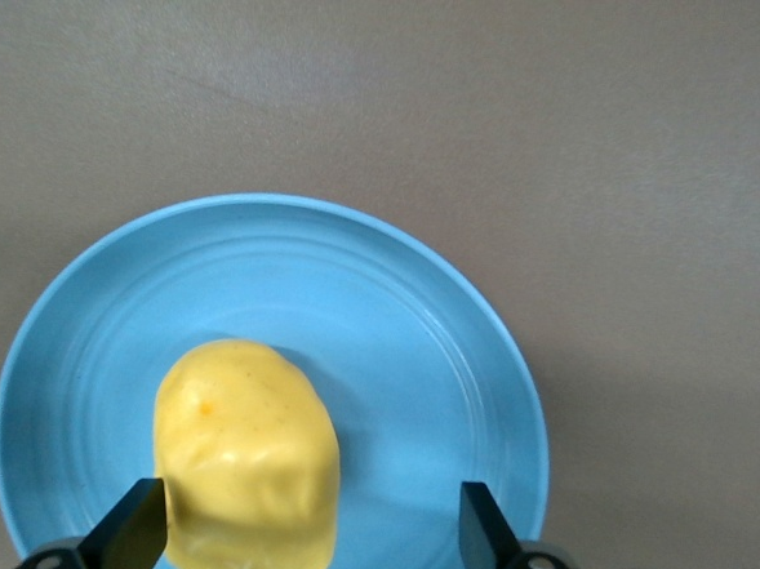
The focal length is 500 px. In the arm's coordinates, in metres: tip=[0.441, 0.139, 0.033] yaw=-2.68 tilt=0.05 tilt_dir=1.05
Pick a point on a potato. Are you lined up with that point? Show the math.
Potato: at (248, 480)
Going straight down, the gripper lands at: (317, 493)
Gap right in the image ≈ -0.019 m
Gap up in the image ≈ 0.011 m
Image right, in the arm's axes = (cos(yaw), sin(yaw)) = (cos(-2.68), sin(-2.68)) = (-0.895, -0.445)
Image up, in the arm's axes = (-sin(yaw), cos(yaw)) = (0.445, -0.895)
Move = gap right × image right + gap up × image up = -0.019 × (-0.895, -0.445) + 0.011 × (0.445, -0.895) = (0.022, -0.001) m
New position = tip + move = (0.441, 0.139) + (0.022, -0.001) = (0.463, 0.138) m
Length of the move = √(0.022² + (-0.001)²) = 0.022 m
Lined up (within 0.02 m)? 0.022 ≥ 0.02, so no
